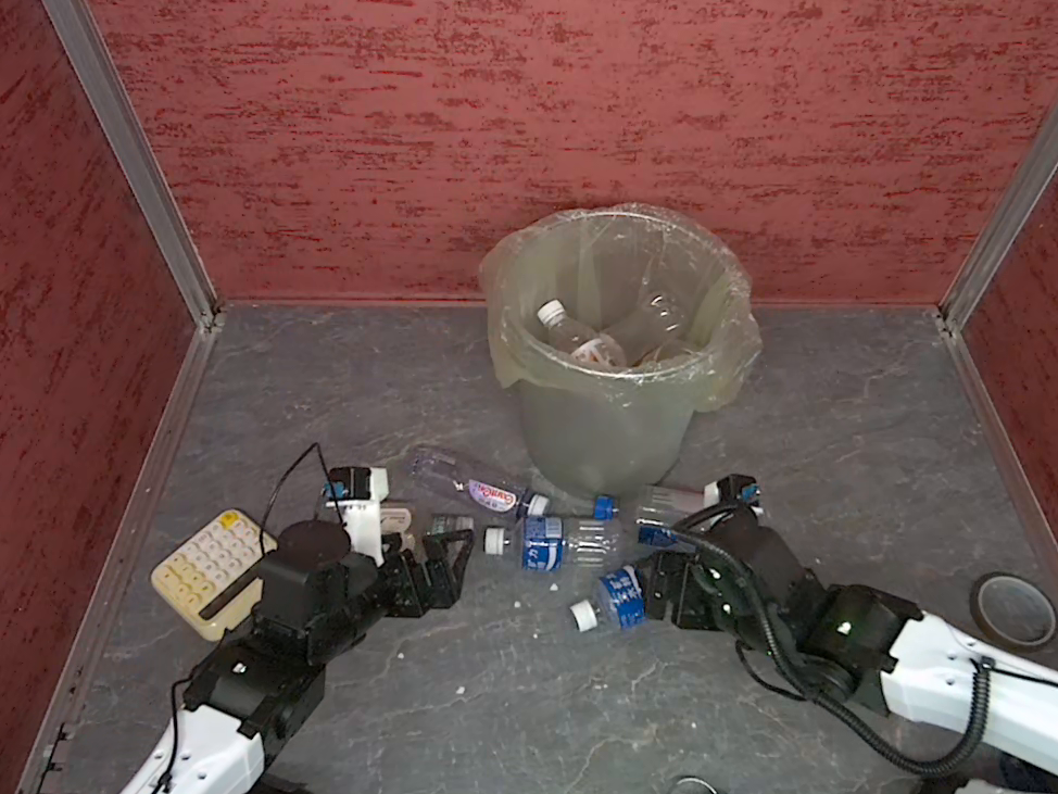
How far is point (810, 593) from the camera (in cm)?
62.7
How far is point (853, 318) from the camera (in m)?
1.233
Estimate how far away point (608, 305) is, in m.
1.033
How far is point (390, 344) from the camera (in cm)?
119.9
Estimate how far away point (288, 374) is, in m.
1.162
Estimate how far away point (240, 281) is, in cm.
126.1
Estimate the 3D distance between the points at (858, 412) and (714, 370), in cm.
41.7
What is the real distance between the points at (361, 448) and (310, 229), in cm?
34.2
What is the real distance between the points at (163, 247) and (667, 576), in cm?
88.1
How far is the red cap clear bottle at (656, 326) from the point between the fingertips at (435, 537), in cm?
37.0
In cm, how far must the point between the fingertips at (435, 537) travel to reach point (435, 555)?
9.6
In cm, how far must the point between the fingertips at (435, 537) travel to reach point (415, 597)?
10.9
